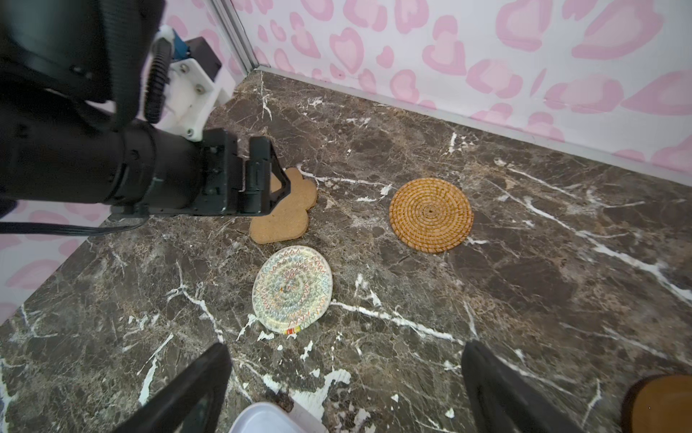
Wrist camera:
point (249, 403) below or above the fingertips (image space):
Below.
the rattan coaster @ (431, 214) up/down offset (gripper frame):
Down by 5.7 cm.
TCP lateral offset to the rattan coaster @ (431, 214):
Right by 12.1 cm.
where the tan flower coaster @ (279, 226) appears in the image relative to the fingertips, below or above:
Above.
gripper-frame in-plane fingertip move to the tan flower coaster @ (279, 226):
Left by 9.0 cm, down by 8.6 cm.
